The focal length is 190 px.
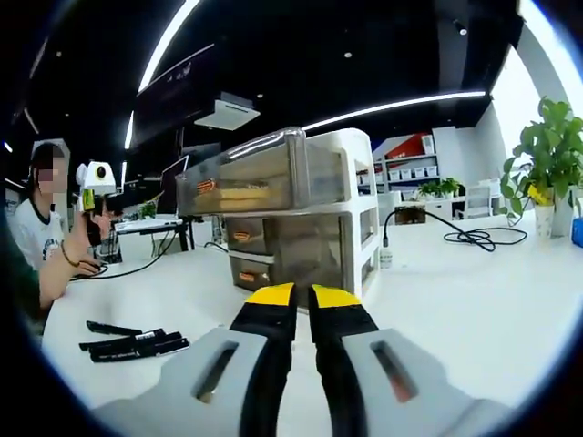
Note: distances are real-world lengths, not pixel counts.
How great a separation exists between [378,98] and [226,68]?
272.9cm

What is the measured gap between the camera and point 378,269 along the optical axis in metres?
0.33

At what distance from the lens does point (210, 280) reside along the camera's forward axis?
13.99 inches

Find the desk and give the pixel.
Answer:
(474, 291)

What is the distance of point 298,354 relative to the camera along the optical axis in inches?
5.81

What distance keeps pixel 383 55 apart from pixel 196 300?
119.67 inches

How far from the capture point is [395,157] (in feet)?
14.48

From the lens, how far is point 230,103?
8.679 feet

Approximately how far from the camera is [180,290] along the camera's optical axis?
0.955 feet

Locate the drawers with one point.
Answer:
(291,214)

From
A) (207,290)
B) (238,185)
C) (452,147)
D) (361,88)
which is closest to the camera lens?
(238,185)

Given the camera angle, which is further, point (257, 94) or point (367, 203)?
point (257, 94)

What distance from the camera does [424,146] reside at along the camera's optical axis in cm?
389.1

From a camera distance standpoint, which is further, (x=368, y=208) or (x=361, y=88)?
(x=361, y=88)

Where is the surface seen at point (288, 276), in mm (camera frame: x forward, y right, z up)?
(248, -15, -99)

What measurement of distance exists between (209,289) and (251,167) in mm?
280

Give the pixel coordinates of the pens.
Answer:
[135,339]

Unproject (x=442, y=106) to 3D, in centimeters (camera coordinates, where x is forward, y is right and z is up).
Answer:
(286.0, 303.2, 207.9)

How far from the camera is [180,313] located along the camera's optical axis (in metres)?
0.21

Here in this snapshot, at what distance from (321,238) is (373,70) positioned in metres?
3.10
